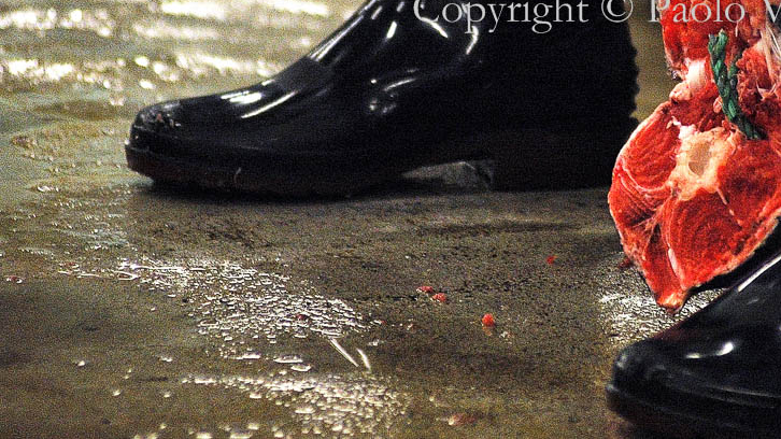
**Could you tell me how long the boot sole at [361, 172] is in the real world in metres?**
0.29

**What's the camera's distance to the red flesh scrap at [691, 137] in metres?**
1.38

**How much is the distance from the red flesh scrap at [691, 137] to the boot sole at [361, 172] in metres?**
0.21

